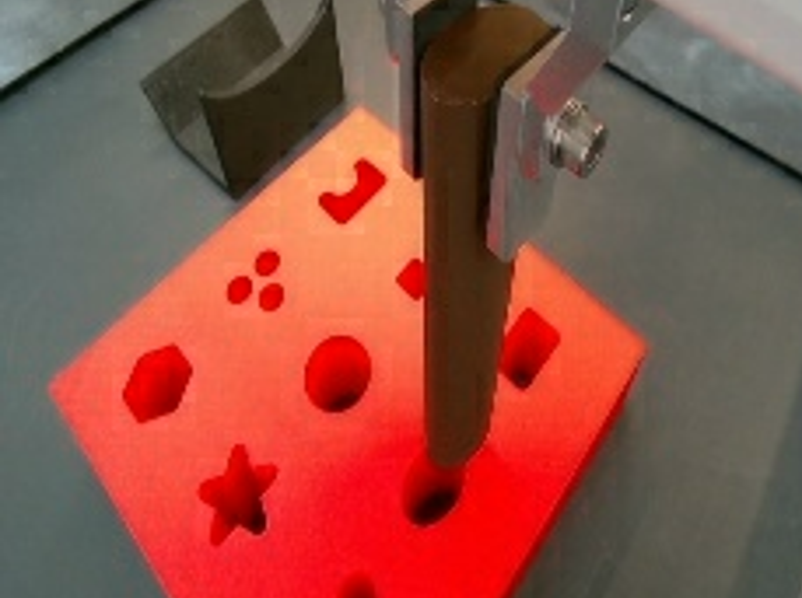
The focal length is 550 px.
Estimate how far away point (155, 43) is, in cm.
50.5
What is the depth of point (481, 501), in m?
0.258
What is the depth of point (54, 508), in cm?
30.6
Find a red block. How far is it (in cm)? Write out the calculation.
Position in the image: (281, 491)
Endpoints: (180, 271), (507, 597)
Size in the image = sqrt((507 - 180)^2 + (597 - 271)^2) = 462 px
Actual size: about 22.5 cm
Depth = focal length * actual size / size in the image = 550 * 22.5 / 462 = 26.8 cm
